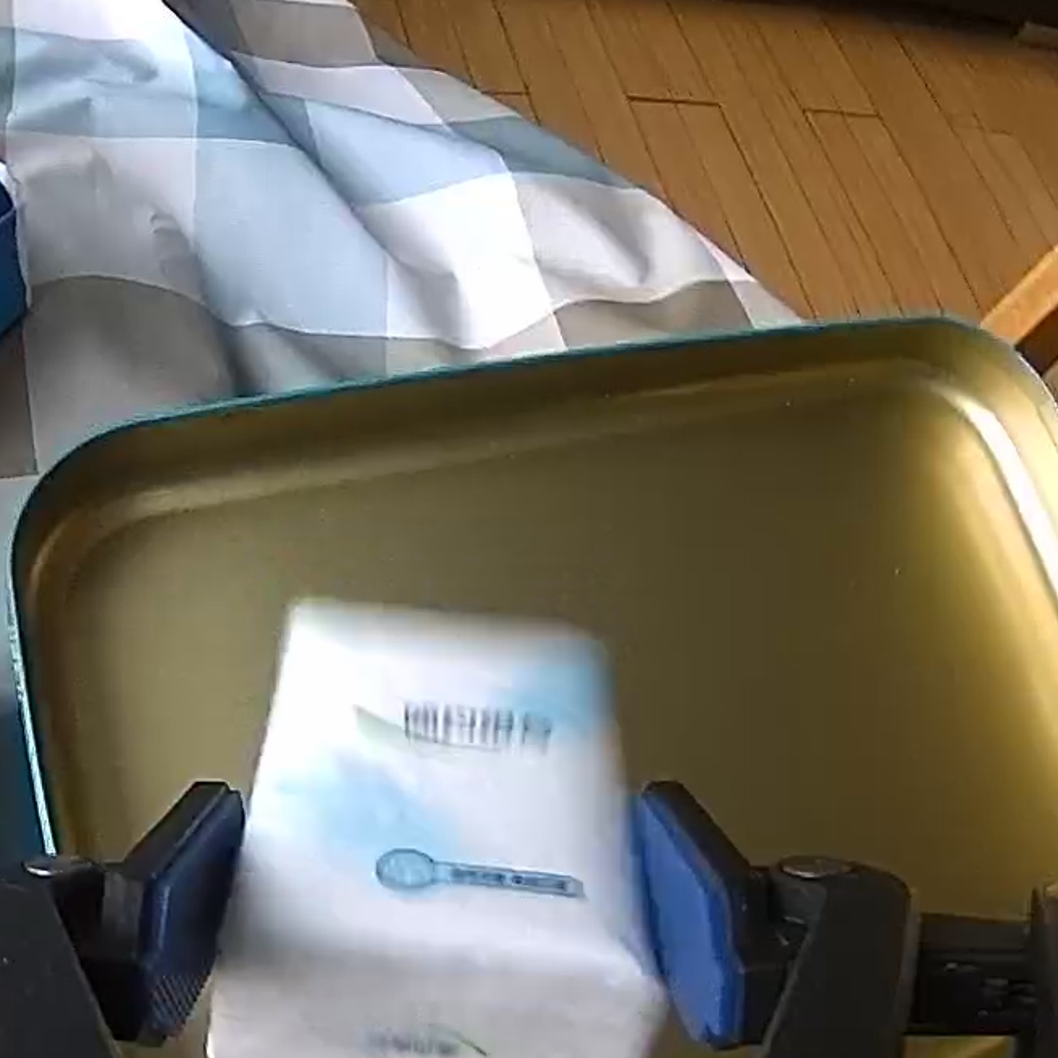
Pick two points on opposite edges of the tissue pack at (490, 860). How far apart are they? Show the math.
Actual size: about 4.3 cm
Edge pixels: (246, 829), (636, 880)
Size in pixels = sqrt((636 - 246)^2 + (880 - 829)^2) = 393 px
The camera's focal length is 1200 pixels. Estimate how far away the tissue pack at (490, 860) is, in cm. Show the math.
Depth = focal length * actual size / size in pixels = 1200 * 4.3 / 393 = 13.1 cm
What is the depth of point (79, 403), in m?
0.32
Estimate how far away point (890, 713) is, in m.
0.32
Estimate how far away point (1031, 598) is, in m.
0.34
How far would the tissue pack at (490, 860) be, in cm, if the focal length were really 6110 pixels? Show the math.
Depth = focal length * actual size / size in pixels = 6110 * 4.3 / 393 = 66.9 cm
